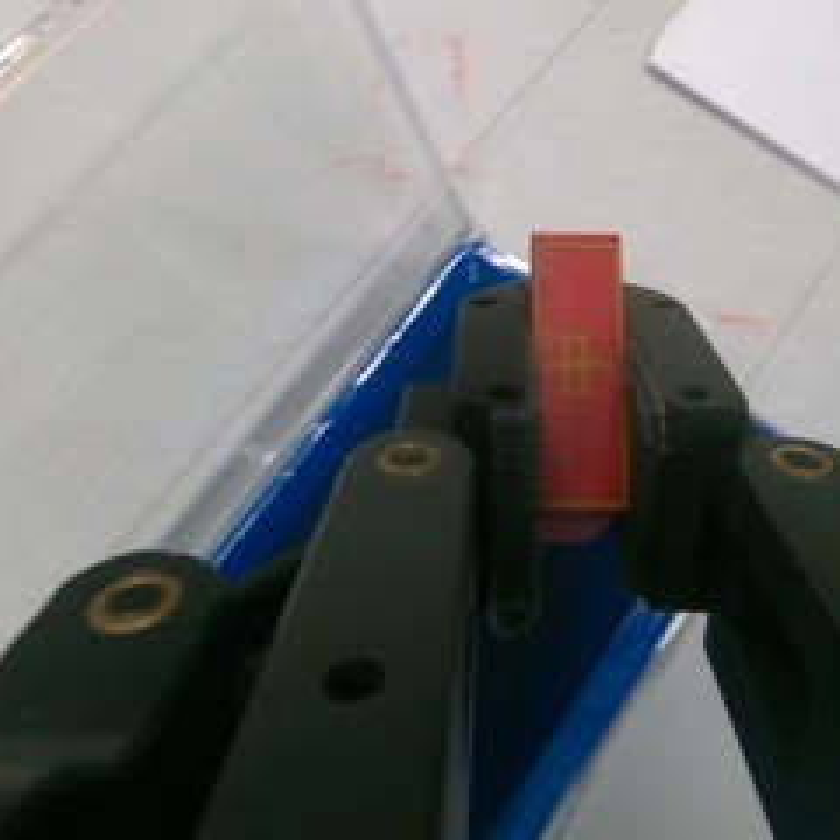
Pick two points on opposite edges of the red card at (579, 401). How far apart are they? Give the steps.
Actual span: about 3.7 cm
Edge pixels: (579, 236), (579, 509)
Span in the image = 509 - 236 = 273 px
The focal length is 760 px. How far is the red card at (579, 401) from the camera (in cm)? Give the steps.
Depth = focal length * actual span / span in the image = 760 * 3.7 / 273 = 10.3 cm
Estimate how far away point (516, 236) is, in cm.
19.0
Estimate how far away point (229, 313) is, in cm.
18.1
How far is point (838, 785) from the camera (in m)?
0.059
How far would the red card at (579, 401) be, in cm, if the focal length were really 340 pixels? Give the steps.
Depth = focal length * actual span / span in the image = 340 * 3.7 / 273 = 4.6 cm
